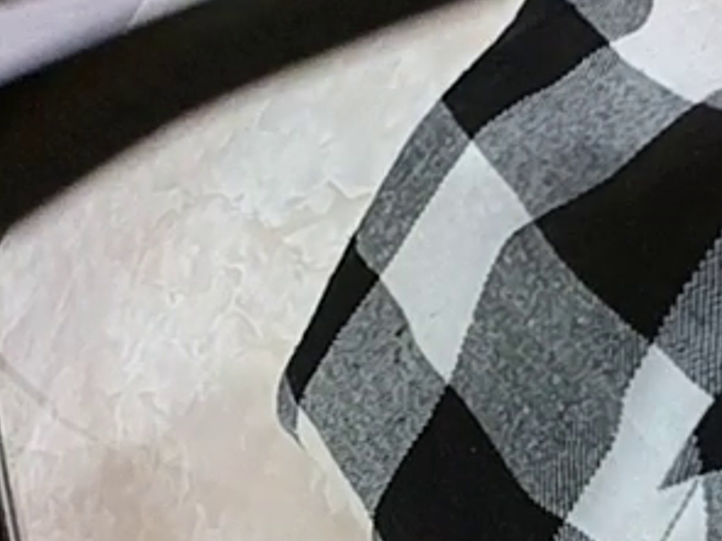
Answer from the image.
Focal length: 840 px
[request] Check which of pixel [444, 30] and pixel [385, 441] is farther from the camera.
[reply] pixel [444, 30]
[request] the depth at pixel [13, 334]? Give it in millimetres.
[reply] approximately 502 millimetres
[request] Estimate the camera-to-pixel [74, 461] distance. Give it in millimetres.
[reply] approximately 384 millimetres
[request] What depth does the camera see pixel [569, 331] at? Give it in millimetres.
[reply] approximately 148 millimetres
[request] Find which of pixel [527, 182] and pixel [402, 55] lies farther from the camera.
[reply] pixel [402, 55]
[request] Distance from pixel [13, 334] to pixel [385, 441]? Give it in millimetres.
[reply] approximately 393 millimetres
